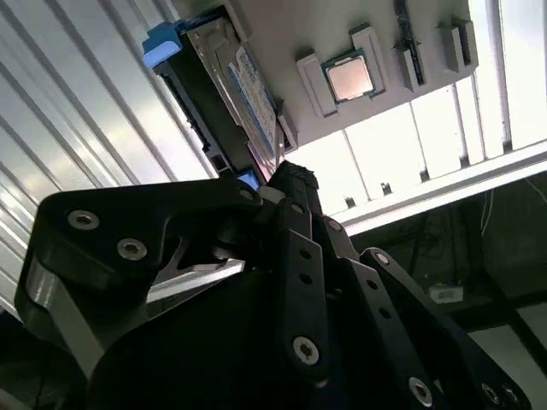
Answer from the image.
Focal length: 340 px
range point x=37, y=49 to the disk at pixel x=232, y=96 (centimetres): 23.7
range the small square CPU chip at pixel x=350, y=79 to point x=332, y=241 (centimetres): 20.8
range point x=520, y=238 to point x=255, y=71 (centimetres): 154.6
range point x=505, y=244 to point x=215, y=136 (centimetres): 160.1
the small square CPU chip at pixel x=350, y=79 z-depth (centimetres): 28.1
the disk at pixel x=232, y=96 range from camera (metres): 0.169
